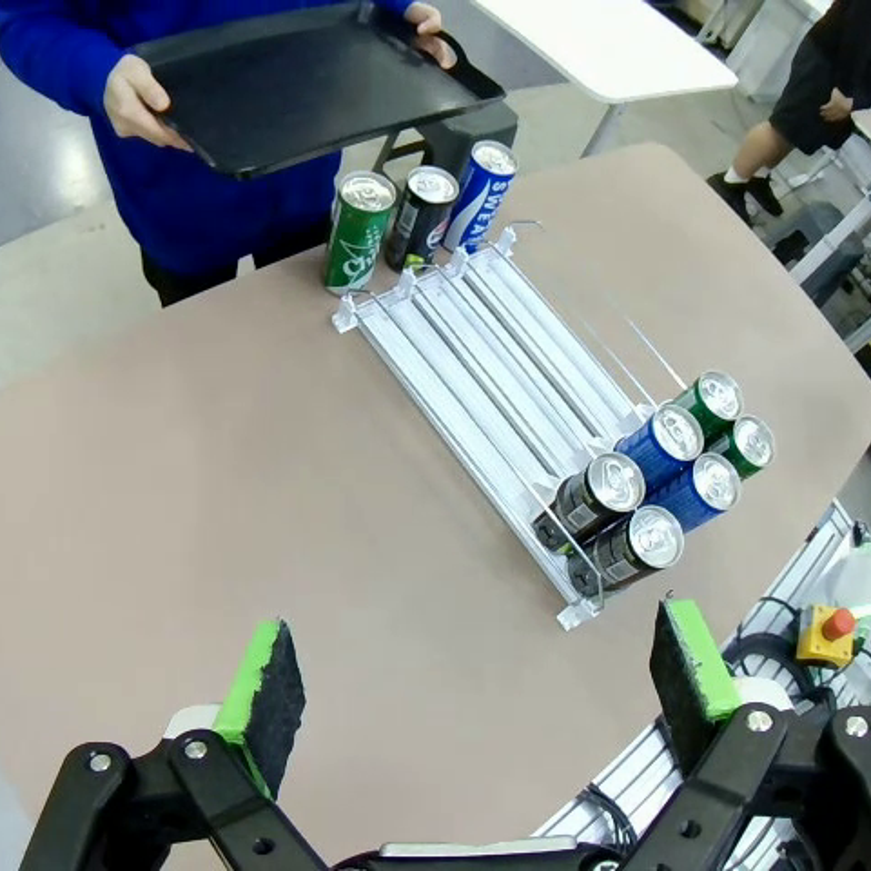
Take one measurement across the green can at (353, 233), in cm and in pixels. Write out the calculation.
Physical size ≈ 4.8 cm
Edge pixels: (332, 227), (381, 241)
Size in pixels = √((381 - 332)² + (241 - 227)²) = 51 px
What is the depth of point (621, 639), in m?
0.592
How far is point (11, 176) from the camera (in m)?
1.646
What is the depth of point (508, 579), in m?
0.588
